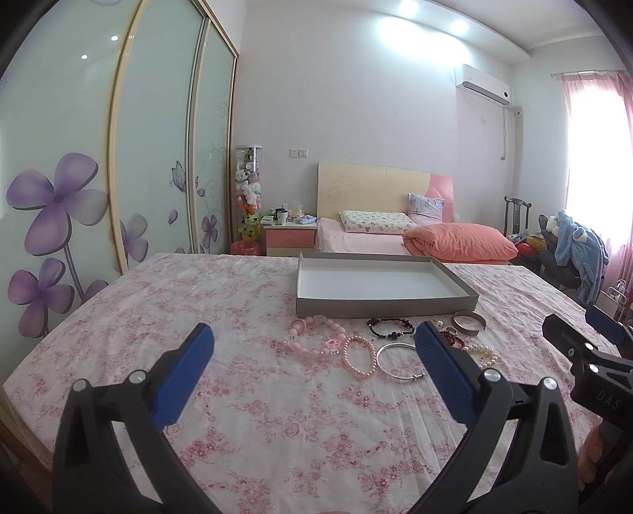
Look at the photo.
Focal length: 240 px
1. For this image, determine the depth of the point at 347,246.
162.9 centimeters
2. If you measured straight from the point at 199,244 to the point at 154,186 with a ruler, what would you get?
67.1 centimeters
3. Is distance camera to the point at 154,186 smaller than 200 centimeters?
yes
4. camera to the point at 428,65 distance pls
185.0 centimeters
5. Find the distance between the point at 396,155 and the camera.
222.6 centimeters
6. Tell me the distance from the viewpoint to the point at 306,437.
17.4 centimeters
